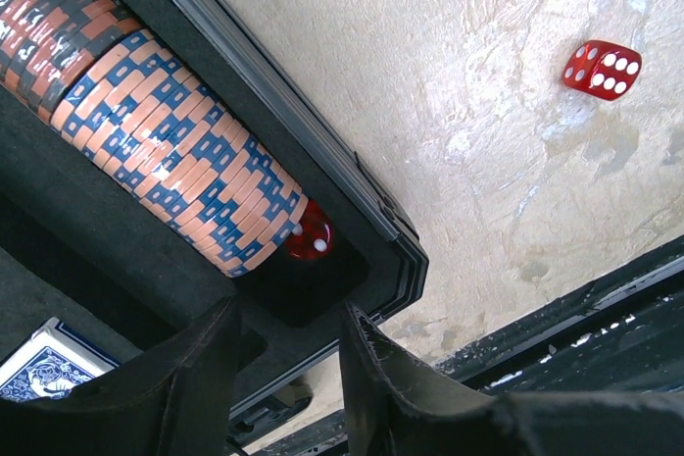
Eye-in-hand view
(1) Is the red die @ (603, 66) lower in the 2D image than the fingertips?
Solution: no
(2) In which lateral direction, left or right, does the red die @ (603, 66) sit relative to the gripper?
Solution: right
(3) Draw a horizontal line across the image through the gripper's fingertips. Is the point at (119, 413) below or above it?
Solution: below
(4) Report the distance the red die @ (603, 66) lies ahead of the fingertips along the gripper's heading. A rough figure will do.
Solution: 6 centimetres
